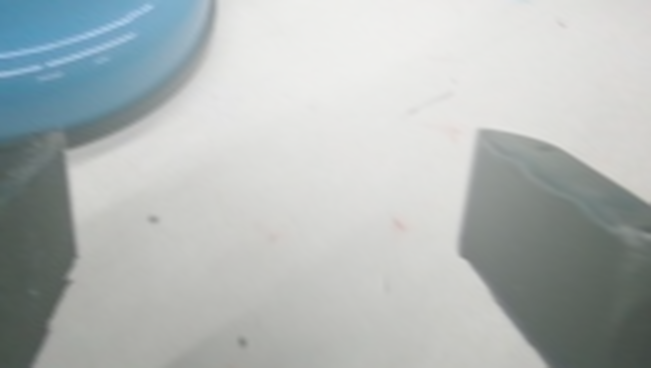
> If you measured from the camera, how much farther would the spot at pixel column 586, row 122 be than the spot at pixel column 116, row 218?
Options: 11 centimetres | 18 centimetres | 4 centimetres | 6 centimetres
6 centimetres
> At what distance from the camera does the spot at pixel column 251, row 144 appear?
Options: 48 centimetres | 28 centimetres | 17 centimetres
17 centimetres
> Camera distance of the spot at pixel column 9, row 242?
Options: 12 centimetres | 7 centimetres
7 centimetres
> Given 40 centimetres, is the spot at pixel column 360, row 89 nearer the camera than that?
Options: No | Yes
Yes
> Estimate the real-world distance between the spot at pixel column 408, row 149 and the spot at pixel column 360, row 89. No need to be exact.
3 centimetres
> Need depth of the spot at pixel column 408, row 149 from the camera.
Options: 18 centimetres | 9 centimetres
18 centimetres
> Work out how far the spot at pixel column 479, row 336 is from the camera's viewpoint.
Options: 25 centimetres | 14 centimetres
14 centimetres
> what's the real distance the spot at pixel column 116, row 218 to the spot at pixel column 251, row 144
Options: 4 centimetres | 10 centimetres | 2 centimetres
4 centimetres
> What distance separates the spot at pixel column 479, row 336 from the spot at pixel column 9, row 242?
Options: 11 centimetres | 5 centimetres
11 centimetres
